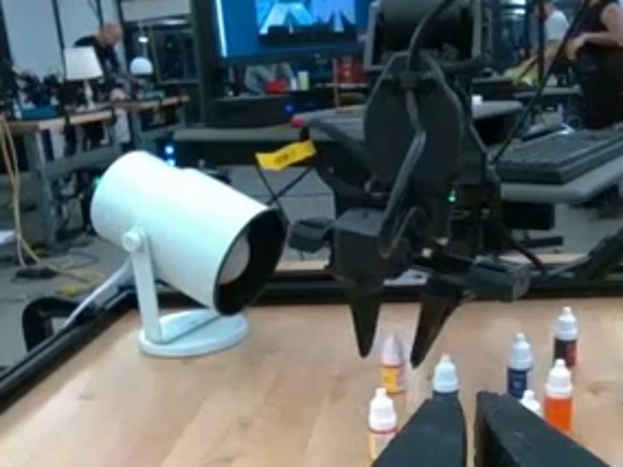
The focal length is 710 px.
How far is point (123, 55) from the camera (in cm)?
420.7
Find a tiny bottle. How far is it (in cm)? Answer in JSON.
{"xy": [558, 378], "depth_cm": 48.7}
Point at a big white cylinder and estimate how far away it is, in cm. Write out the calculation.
Location: (211, 233)
Opposite edges: (99, 183), (271, 275)
Size in pixels = √((271 − 99)² + (275 − 183)²) = 195 px
Physical size ≈ 16.9 cm
Distance from the camera = focal length × physical size ÷ size in pixels = 710 × 16.9 ÷ 195 = 61.5 cm
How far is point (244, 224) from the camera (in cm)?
58.7
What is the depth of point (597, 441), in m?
0.48
